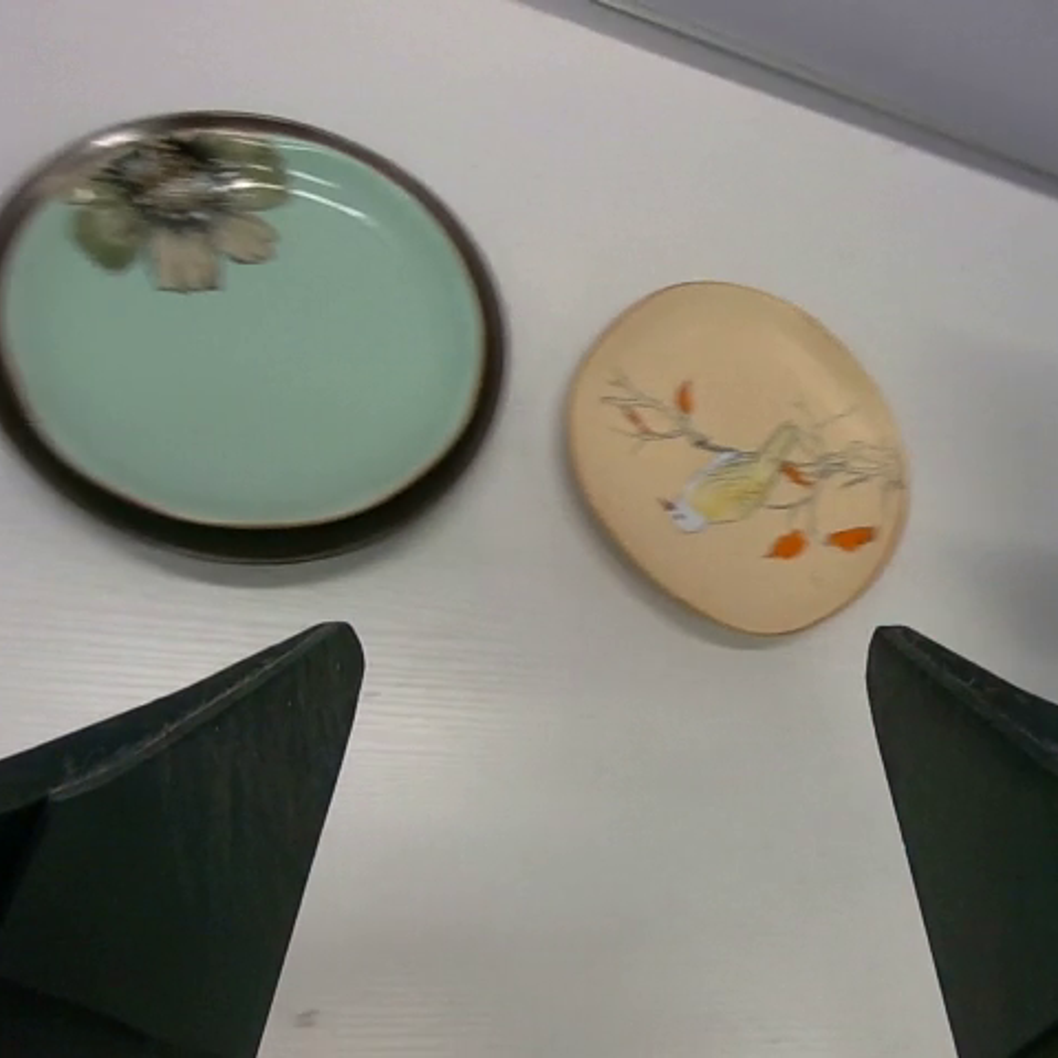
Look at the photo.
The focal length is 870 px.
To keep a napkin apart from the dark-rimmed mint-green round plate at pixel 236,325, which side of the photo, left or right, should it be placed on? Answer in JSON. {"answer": "right"}
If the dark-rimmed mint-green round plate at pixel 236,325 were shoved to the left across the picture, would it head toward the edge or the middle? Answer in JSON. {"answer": "the edge"}
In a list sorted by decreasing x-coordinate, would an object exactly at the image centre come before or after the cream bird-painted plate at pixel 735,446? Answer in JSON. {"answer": "after"}
